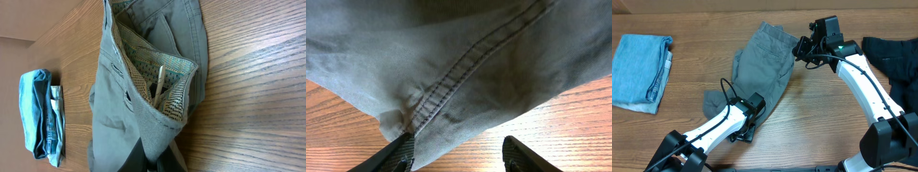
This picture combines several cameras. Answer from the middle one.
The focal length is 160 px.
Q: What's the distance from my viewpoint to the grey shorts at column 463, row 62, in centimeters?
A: 9 cm
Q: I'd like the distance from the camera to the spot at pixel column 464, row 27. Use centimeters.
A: 8 cm
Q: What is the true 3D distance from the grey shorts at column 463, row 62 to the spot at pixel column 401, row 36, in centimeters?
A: 4 cm
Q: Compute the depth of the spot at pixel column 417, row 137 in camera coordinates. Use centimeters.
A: 12 cm
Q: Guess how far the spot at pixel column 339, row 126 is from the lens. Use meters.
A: 0.15 m
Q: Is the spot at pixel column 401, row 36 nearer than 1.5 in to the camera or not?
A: no
